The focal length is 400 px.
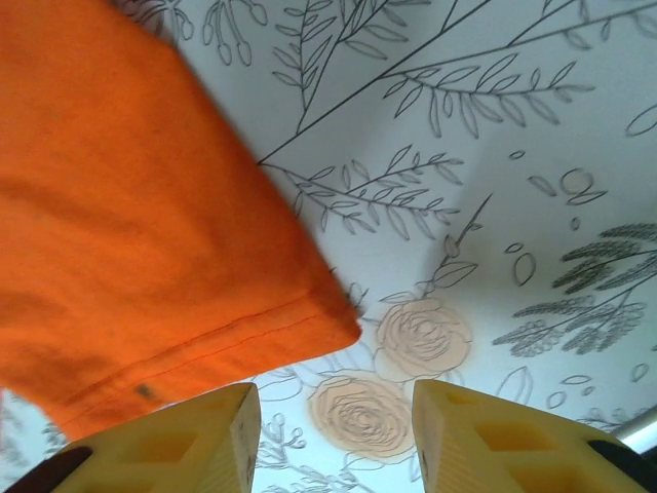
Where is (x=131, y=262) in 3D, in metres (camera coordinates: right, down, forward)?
(-0.067, 0.005, 0.134)

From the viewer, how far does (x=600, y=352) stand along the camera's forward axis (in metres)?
0.10

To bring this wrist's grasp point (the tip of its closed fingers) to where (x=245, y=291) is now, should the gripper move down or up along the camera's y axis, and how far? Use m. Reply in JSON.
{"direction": "up", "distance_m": 0.022}

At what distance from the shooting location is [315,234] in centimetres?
11.1

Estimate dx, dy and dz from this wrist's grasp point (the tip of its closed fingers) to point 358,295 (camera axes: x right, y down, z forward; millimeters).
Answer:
(7, -21, 22)

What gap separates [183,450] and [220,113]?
7.9cm

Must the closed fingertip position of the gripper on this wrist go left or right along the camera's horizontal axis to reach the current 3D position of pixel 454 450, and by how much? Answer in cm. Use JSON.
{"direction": "right", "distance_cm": 1.9}

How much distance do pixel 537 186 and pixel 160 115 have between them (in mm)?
97

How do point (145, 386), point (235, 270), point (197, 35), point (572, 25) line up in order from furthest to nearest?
point (145, 386)
point (235, 270)
point (197, 35)
point (572, 25)

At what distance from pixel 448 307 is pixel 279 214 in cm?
5.3

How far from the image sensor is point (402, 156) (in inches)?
3.76

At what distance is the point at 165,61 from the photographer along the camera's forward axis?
102 millimetres

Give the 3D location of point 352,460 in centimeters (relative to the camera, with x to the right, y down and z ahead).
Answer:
(0.8, 7.9, 14.6)

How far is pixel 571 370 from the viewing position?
0.11 meters

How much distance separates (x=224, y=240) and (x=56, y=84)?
0.211 feet

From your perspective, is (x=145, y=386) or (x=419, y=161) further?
(x=145, y=386)

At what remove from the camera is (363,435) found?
139 mm

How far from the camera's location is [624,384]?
10.3cm

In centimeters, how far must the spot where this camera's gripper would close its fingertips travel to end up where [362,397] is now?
4.2

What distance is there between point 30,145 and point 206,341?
0.274 feet

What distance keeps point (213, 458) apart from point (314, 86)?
79mm

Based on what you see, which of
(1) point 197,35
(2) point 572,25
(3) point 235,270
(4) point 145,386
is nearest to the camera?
(2) point 572,25

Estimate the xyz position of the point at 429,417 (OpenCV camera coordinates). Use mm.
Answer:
(20, 34, 80)

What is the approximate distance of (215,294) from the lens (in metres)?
0.13

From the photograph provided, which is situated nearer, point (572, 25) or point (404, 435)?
point (572, 25)

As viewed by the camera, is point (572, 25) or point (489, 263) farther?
point (489, 263)

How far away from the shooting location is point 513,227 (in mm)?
95
